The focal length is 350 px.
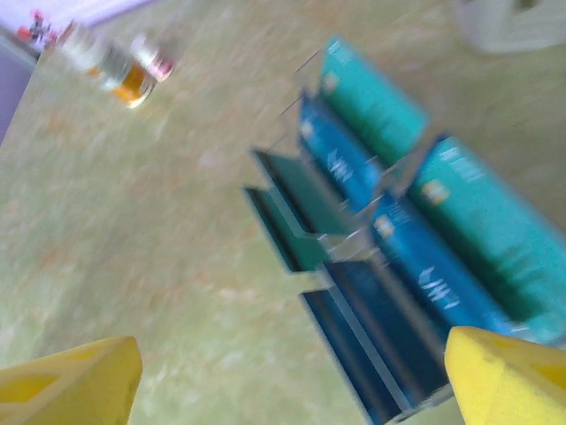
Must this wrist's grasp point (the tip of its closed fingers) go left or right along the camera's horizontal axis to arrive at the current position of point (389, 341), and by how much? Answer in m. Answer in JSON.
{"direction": "right", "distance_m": 0.043}

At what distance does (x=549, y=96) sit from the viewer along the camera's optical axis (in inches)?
9.68

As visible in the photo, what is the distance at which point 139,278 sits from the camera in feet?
1.162

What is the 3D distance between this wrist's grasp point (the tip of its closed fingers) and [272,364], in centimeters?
18.9

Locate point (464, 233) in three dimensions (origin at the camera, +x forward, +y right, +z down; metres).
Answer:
(0.152, 0.080, 0.009)

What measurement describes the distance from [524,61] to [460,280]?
21.1 cm

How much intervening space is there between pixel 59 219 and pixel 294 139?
1.116 ft

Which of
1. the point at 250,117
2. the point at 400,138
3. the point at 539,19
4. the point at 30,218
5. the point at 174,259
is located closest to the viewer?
the point at 400,138

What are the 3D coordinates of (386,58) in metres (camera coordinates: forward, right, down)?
(0.319, 0.094, -0.144)

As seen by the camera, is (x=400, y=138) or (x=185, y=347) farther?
(x=185, y=347)

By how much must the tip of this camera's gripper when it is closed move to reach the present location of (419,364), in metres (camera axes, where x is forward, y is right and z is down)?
(0.055, 0.056, 0.029)

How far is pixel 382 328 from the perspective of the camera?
0.497 ft

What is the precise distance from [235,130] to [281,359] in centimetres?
23.2

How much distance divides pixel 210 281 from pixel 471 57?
0.296 meters

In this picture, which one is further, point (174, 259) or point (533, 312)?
point (174, 259)

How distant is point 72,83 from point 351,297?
24.44 inches

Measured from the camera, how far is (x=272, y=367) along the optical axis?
0.864 feet

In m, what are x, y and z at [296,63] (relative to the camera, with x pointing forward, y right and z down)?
(0.367, 0.012, -0.160)

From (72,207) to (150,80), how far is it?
0.650 ft

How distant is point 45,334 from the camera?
1.265 ft

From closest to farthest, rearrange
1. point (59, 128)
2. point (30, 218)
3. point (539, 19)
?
point (539, 19) < point (30, 218) < point (59, 128)

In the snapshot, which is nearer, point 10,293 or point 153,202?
point 153,202

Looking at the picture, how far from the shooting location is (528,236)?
0.129 meters

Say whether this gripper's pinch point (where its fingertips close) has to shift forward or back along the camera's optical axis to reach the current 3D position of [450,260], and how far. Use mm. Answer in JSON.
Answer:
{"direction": "forward", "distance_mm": 63}

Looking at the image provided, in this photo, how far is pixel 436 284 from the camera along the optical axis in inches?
6.58

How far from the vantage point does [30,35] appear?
686 mm

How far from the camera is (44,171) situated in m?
0.511
